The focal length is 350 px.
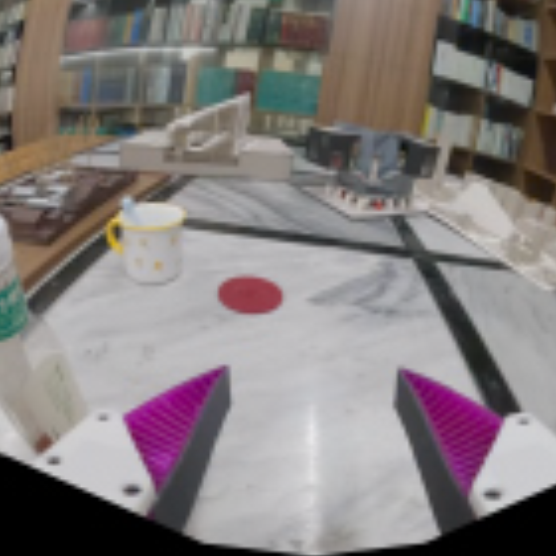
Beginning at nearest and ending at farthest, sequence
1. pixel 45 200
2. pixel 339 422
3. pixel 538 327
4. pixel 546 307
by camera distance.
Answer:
1. pixel 339 422
2. pixel 538 327
3. pixel 546 307
4. pixel 45 200

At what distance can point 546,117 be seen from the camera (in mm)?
1895

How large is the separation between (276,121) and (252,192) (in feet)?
5.611

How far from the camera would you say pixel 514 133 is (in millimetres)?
2090

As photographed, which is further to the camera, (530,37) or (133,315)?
(530,37)

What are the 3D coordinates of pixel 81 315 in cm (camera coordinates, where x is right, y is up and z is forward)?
(-25.2, -5.4, 39.1)

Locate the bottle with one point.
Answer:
(5,327)

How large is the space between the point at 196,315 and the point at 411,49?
93.64 inches

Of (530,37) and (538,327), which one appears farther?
(530,37)

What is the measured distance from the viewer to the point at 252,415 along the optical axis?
30.8 centimetres

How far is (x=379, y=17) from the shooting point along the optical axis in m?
1.795

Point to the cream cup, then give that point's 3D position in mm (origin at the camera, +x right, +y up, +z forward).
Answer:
[148,240], at (-172, 46, 437)

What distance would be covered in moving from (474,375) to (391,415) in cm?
13.5

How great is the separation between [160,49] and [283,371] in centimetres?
260.4

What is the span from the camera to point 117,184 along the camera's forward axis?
2.436 ft

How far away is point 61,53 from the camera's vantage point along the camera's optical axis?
206.3 cm

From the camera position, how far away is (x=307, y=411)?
31.8 cm

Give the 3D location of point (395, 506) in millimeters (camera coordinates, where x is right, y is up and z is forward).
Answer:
(88, -190, 225)

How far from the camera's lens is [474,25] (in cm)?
171.5
